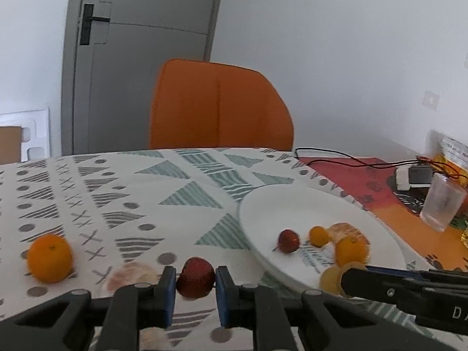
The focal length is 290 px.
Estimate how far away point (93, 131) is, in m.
1.56
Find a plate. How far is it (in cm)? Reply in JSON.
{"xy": [270, 210], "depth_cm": 34.0}
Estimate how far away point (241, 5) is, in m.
1.30
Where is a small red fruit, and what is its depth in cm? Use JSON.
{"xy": [196, 278], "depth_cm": 13.7}
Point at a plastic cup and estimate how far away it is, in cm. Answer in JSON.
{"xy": [444, 196], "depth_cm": 41.4}
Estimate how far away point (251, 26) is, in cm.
126.7
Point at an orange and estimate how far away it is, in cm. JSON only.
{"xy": [49, 254], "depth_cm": 20.8}
